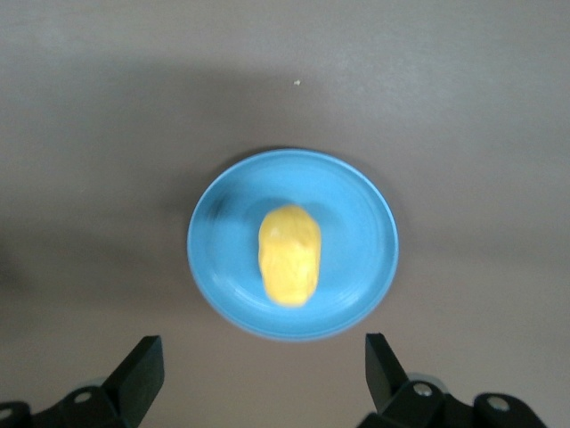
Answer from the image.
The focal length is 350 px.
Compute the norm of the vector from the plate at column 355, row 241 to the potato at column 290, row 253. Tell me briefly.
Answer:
approx 0.077 metres
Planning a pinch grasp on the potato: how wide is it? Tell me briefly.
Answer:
0.053 metres
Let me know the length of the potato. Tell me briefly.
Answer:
0.090 metres.
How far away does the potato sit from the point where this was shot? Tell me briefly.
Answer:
Somewhere near 0.288 metres.
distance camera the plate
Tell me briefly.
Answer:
Approximately 0.332 metres.
